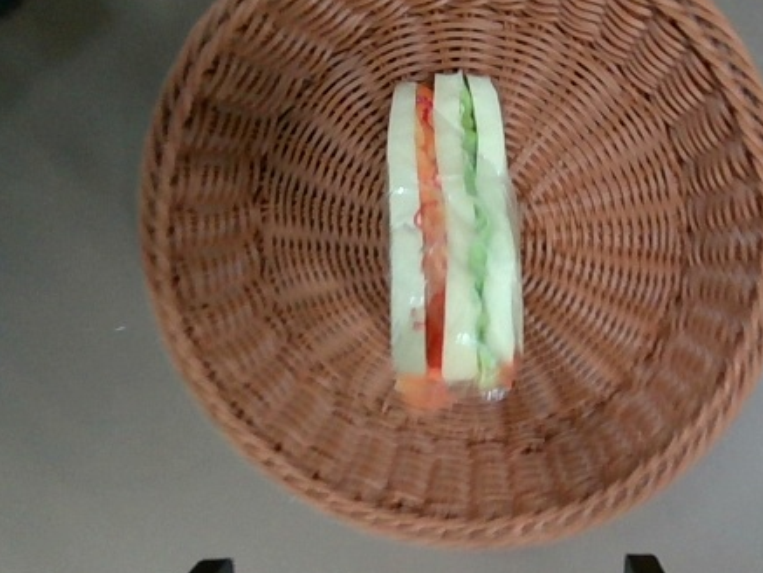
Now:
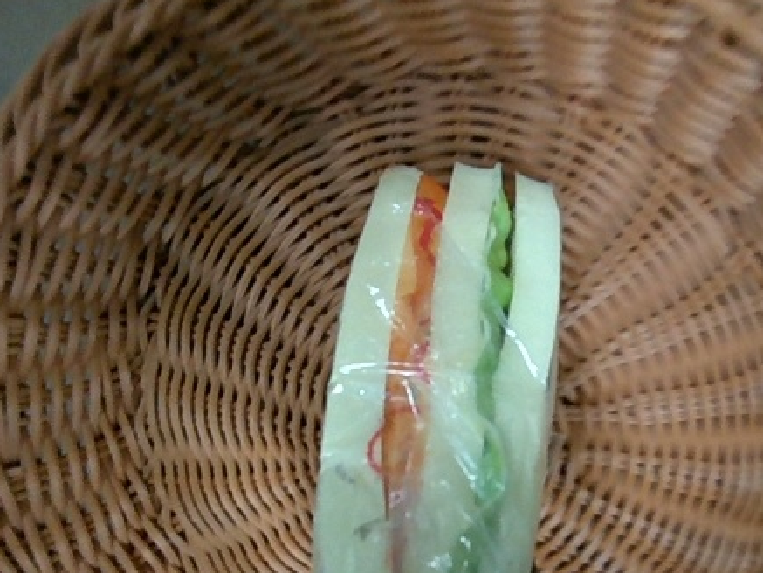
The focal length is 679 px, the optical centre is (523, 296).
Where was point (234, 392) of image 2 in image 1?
[327, 243]
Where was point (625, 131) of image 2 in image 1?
[544, 28]
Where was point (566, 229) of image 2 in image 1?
[518, 96]
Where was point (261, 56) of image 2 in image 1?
[311, 21]
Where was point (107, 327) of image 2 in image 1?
[238, 216]
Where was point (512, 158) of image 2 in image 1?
[477, 57]
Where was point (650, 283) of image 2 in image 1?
[576, 120]
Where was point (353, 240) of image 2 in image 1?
[386, 127]
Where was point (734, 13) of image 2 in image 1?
out of view
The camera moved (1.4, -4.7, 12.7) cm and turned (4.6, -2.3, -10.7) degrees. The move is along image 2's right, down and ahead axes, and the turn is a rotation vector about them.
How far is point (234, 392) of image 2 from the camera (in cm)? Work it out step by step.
Same point in image 1: (327, 243)
Lens distortion: small
Without the rotation = (327, 243) rotated by (-4.6, 2.3, 10.7) degrees = (365, 265)
Disparity in x = 365 − 234 = 131 px
Pixels from centre = 365 − 523 = -158 px
Depth = (focal length × move right − pixels from centre × move ahead) / disparity = (679 × 1.4 − (-158) × 12.7) / 131 = (950.6 − (-2006.6)) / 131 = 2957.2 / 131 = 22.6 cm
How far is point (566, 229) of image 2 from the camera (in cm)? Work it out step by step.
Same point in image 1: (518, 96)
Lens distortion: small
Without the rotation = (518, 96) rotated by (-4.6, 2.3, 10.7) degrees = (576, 158)
Disparity in y = 158 − 229 = -71 px
Pixels from centre = 158 − 296 = -138 px
Depth = (focal length × move down − pixels from centre × move ahead) / disparity = (679 × (-4.7) − (-138) × 12.7) / (-71) = (-3191.3 − (-1752.6)) / (-71) = -1438.7 / (-71) = 20.3 cm
